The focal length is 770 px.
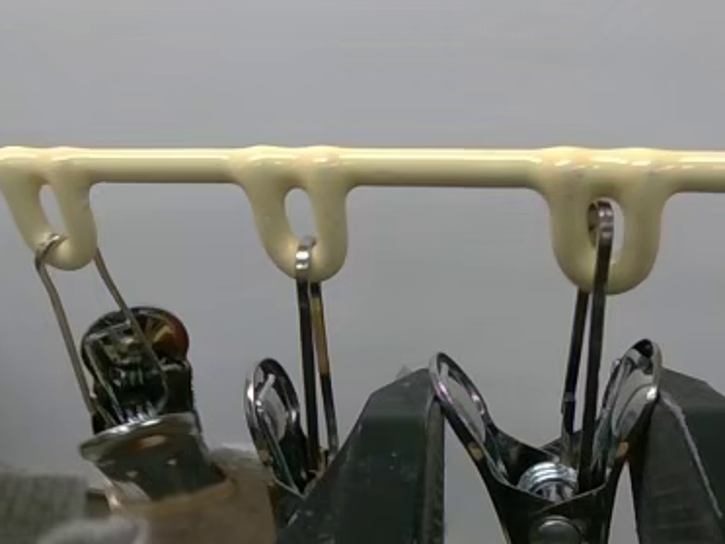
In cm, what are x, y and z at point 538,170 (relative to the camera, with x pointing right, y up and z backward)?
(2.5, 1.4, -10.8)

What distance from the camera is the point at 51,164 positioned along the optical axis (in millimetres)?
164

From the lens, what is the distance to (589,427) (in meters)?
0.094

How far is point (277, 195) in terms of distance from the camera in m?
0.143

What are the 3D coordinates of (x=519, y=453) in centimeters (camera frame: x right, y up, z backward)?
(2.1, -2.4, -9.9)

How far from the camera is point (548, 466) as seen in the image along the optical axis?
95 millimetres

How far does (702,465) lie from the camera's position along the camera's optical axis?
0.233ft

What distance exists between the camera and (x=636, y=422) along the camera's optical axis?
0.283ft

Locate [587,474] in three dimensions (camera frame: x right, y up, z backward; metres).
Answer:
(0.027, -0.025, -0.089)

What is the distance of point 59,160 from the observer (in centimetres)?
16.3

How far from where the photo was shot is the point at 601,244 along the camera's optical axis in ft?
0.330

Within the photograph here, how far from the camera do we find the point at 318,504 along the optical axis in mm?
74
